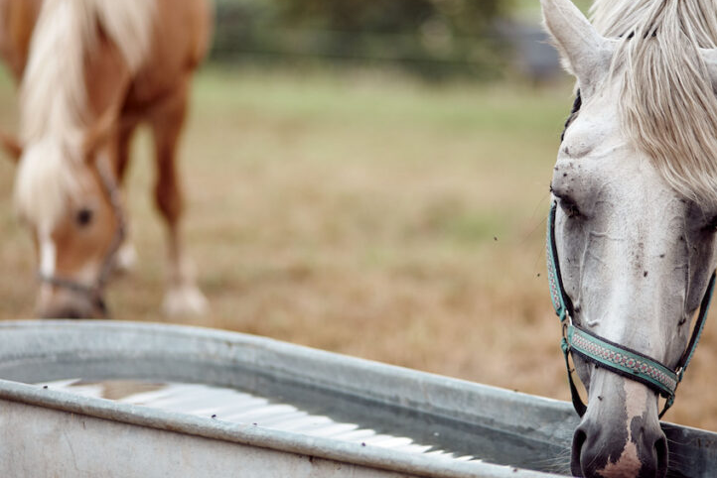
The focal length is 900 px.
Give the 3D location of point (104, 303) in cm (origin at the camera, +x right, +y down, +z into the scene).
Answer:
(-119, 31, 422)

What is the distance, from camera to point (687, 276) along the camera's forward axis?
5.69 ft

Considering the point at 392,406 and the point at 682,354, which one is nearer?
the point at 682,354

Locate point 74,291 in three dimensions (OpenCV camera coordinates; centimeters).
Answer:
(-123, 23, 388)

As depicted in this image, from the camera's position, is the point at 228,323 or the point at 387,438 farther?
the point at 228,323

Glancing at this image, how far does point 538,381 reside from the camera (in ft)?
12.7

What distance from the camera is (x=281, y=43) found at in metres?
22.8

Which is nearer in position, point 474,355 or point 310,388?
point 310,388

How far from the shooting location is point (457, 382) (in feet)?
7.79

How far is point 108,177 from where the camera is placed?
4167 mm

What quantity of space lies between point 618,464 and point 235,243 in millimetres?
4943

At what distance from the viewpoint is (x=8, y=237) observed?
5.87 m

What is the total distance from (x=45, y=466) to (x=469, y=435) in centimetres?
105

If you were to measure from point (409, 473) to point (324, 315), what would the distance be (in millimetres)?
3039

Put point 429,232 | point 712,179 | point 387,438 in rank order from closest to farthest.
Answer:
point 712,179 < point 387,438 < point 429,232

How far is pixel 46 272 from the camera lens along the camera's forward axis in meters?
3.84

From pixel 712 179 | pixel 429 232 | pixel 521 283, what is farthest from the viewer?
pixel 429 232

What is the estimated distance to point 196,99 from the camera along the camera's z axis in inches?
543

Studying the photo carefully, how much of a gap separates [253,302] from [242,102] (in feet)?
30.6

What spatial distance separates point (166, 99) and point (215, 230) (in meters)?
1.73

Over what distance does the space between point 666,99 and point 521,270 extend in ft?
13.6

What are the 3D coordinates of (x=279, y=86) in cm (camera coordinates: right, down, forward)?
(-144, -278, 1642)

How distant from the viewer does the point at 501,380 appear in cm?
390
